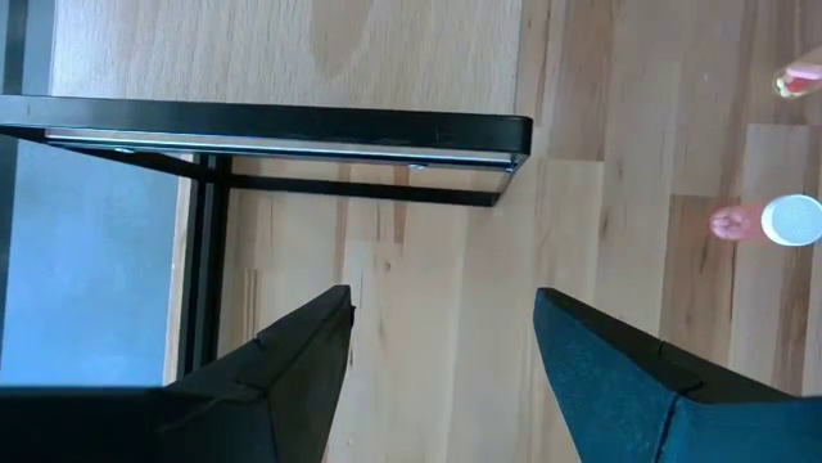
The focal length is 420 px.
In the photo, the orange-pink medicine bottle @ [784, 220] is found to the right of the gripper.
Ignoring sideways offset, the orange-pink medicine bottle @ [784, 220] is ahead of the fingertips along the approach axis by 10.7 centimetres.
